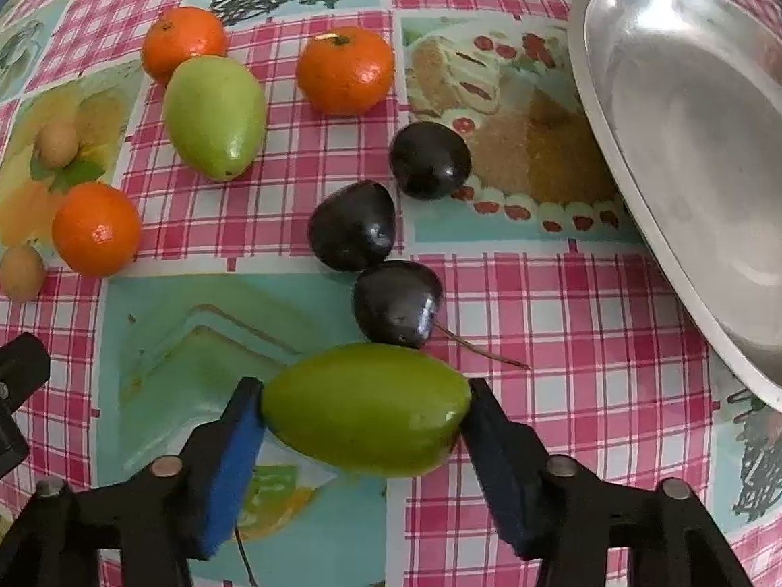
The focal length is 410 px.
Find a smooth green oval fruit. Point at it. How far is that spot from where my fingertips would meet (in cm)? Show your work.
Where the fingertips would meet: pixel (362, 394), depth ≈ 12.9 cm
Smooth green oval fruit: pixel (381, 409), depth ≈ 9.5 cm
Forward = object depth − fingertip depth = 9.5 − 12.9 = -3.4 cm
Right of the fingertips ≈ 0.4 cm
Down from the fingertips ≈ -0.6 cm
Straight-line distance = √(forward² + right² + down²) = √((-3.4)² + 0.4² + (-0.6)²) = 3.5 cm
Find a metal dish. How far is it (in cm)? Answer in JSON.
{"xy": [685, 132], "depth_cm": 13.7}
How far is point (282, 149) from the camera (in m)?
0.152
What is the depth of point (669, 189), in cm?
13.1
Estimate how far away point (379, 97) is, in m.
0.139
